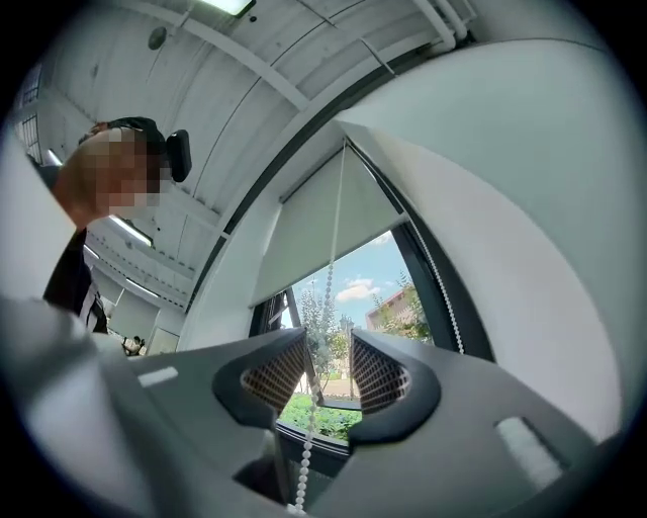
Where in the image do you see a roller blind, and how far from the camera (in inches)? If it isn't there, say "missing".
<321, 219>, 24 inches
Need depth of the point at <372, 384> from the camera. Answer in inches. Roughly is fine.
3 inches
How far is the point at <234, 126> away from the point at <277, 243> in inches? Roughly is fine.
46 inches
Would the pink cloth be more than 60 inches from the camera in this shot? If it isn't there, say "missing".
missing
